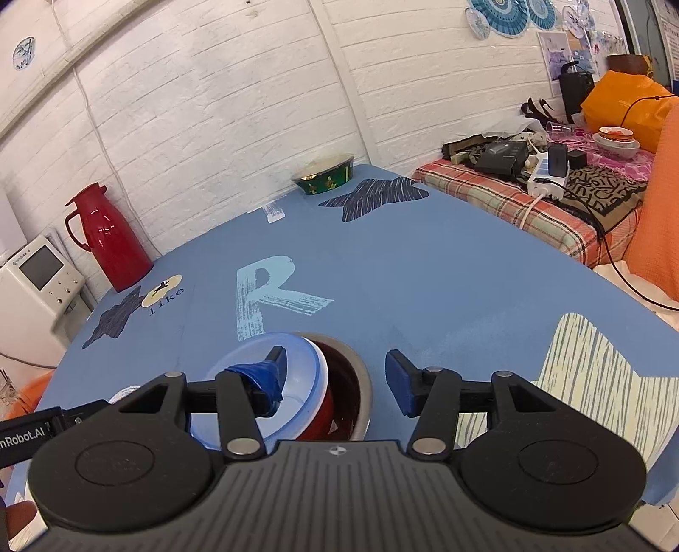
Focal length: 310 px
> Which is the more faraway one, the surface at (226,341) or the surface at (541,192)?
the surface at (541,192)
> Which is closest to the camera between the surface at (195,394) and the surface at (86,393)?
the surface at (195,394)
> Along the viewing direction, how far away is the surface at (75,330) in cm?
69.6 cm
> i need the depth for the surface at (323,523)
Report lengths in cm.
3.8 cm
> The surface at (397,114) closer than 160 cm to the lens? Reply YES or NO.
YES
